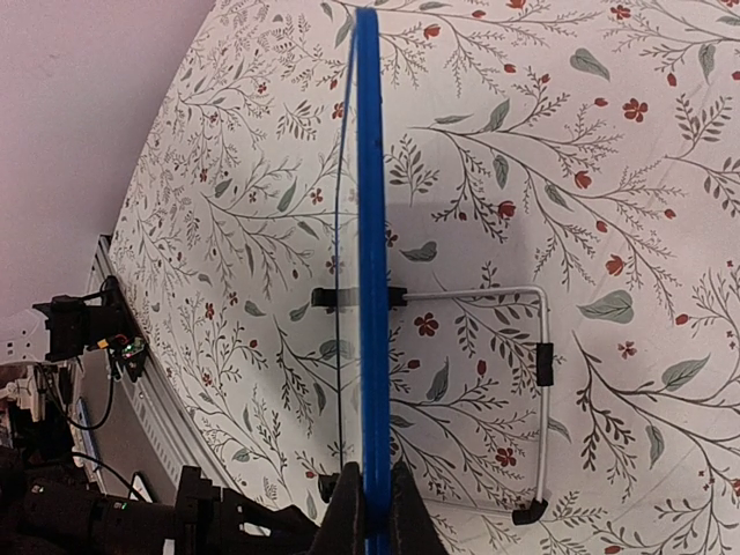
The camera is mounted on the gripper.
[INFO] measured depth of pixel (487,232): 24.7 centimetres
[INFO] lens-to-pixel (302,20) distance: 36.7 centimetres
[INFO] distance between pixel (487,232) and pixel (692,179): 13.8 centimetres
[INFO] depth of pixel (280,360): 33.9 centimetres
